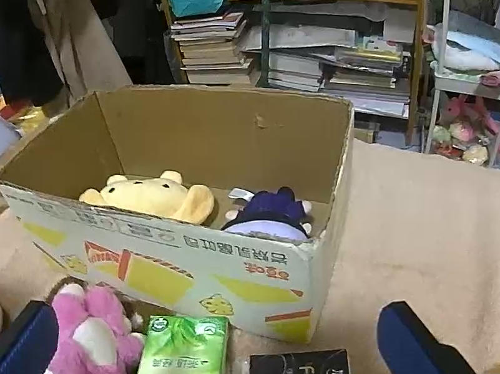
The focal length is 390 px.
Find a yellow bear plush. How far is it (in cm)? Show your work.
Location: (151, 195)
Edges: (106, 183), (216, 204)
Size in the image = √((216 - 106)² + (204 - 183)²) = 112 px
Actual size ≈ 10.0 cm
Distance = focal length × actual size / size in the image = 390 × 10.0 / 112 = 34.8 cm
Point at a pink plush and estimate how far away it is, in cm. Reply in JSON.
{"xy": [95, 341], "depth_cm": 22.2}
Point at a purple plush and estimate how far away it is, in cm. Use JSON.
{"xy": [273, 210], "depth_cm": 29.0}
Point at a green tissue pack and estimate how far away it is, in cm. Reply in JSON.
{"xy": [182, 369], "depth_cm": 21.3}
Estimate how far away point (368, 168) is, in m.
0.378
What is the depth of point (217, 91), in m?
0.305
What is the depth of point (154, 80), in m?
1.224
